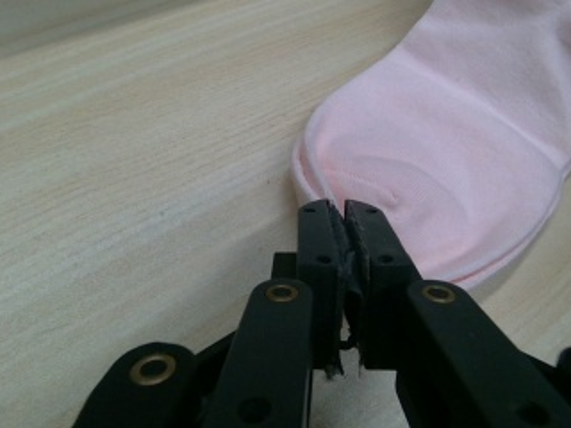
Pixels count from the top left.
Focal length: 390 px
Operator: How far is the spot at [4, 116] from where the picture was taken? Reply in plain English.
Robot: 119 millimetres.
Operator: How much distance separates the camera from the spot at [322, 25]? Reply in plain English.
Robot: I'd say 163 millimetres.
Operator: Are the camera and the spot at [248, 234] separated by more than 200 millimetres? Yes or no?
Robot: no
